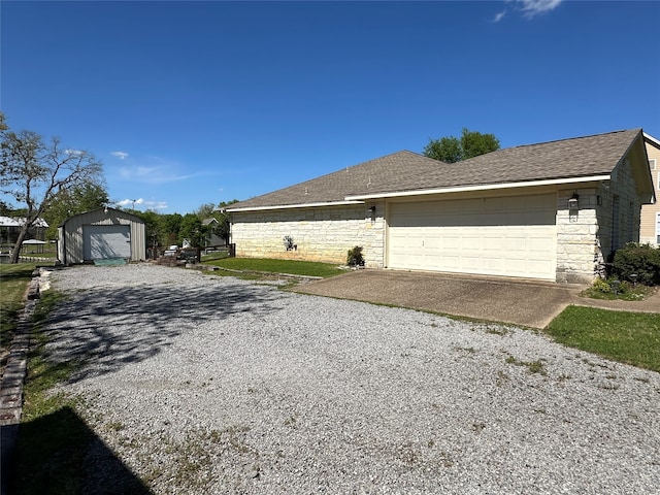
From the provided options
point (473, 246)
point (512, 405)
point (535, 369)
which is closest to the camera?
point (512, 405)

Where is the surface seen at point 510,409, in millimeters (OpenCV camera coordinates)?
(1618, 1452, 3381)

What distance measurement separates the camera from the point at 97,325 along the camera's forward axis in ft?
21.7

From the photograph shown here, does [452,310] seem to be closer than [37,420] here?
No

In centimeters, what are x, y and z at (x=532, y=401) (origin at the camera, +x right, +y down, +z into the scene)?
(190, 144, 354)

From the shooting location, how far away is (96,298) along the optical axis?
934 centimetres

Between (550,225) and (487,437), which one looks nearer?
(487,437)

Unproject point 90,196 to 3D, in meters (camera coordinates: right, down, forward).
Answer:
(-22.71, -4.83, 35.81)

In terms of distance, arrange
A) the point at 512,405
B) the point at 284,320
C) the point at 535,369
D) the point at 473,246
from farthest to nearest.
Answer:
the point at 473,246, the point at 284,320, the point at 535,369, the point at 512,405

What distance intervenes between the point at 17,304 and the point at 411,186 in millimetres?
11087

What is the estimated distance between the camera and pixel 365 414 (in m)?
3.33

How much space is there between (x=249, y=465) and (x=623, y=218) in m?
14.2

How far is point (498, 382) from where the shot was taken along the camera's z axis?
3.98 metres

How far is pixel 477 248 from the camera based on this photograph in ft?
37.0

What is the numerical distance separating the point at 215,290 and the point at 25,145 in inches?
784

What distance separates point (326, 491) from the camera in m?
2.36

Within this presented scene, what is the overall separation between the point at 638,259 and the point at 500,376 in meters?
7.90

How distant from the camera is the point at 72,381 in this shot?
4164 millimetres

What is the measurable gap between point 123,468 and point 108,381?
182 cm

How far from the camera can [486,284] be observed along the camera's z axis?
32.2ft

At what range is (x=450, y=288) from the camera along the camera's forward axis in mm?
9531

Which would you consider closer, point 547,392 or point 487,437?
point 487,437

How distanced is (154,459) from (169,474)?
9.8 inches
